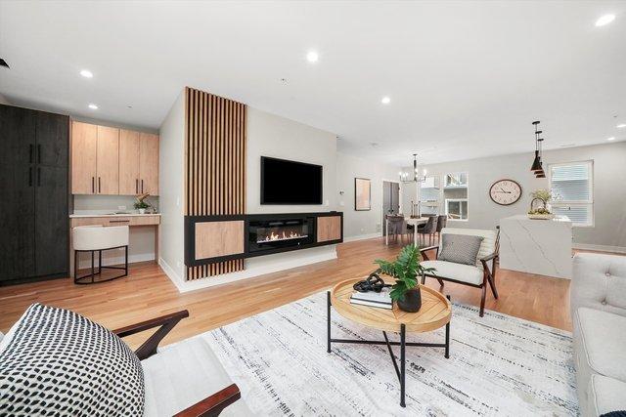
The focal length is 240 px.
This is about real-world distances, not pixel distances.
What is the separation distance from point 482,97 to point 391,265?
3215mm

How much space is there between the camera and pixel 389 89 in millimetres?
3215

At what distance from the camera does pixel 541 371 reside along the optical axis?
66.4 inches

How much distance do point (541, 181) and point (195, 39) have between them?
29.1 ft

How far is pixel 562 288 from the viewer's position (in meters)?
3.34

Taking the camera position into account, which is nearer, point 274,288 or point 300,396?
point 300,396

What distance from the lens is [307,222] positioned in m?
4.46

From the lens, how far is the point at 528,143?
5816mm

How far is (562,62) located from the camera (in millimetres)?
2559

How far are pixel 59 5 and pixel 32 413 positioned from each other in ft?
9.25

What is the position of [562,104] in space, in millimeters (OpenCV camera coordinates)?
(3769, -1578, 3582)

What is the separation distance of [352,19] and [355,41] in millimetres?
282

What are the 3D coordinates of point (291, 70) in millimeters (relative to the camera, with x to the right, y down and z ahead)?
(-243, -1595, 2746)

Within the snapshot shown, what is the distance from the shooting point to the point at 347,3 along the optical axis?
6.02 feet

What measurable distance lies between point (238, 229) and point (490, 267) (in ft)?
12.8

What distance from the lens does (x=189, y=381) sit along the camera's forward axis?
1.05 meters

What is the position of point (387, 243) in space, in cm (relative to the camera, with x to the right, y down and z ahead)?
(216, 101, 684)

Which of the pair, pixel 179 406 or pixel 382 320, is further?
pixel 382 320

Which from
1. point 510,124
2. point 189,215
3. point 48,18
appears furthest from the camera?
point 510,124

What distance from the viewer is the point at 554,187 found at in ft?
22.0

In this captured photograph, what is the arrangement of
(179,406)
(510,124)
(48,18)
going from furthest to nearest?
(510,124) > (48,18) > (179,406)

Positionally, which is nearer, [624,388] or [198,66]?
[624,388]

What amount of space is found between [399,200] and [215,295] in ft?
26.8
